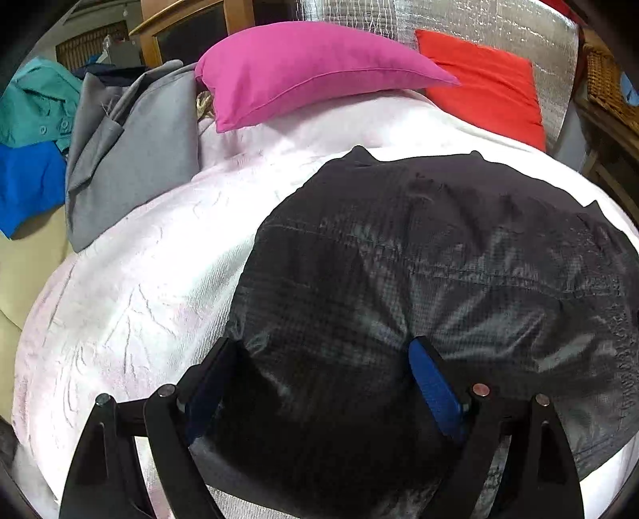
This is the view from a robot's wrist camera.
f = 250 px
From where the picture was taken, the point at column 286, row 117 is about 33.6 cm away.
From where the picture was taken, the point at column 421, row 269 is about 12.0 cm away.
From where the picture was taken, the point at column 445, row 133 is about 32.8 cm away.
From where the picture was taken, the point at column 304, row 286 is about 11.9 cm away.
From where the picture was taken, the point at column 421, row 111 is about 32.1 cm away.
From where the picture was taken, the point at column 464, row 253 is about 11.8 cm away.
